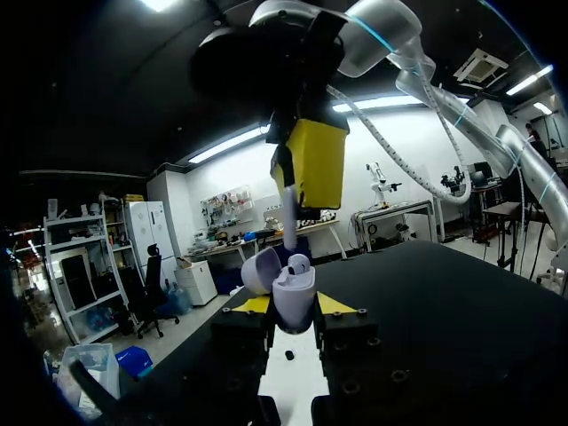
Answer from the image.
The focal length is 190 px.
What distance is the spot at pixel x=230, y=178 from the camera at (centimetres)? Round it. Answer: roughly 339 centimetres
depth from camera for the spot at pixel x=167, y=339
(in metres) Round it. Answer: roughly 1.42 metres
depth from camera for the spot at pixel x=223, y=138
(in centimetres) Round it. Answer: roughly 292 centimetres
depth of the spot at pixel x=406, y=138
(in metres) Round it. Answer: roughly 2.72 metres
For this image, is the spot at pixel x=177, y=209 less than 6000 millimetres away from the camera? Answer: yep
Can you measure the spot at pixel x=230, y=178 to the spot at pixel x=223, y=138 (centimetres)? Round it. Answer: roughly 82 centimetres
